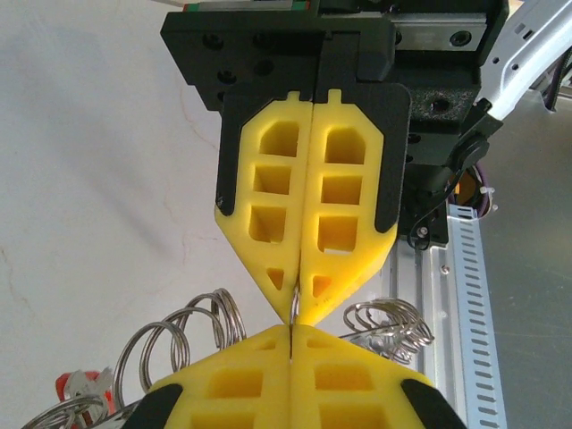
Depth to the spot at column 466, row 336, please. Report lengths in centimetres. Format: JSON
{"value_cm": 37.5}
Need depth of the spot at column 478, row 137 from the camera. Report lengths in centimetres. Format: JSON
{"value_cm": 36.2}
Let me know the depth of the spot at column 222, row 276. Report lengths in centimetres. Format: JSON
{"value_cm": 37.5}
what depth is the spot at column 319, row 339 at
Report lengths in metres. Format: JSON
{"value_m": 0.082}
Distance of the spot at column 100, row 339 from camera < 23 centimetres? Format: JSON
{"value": false}
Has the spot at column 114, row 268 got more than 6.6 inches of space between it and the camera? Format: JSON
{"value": true}
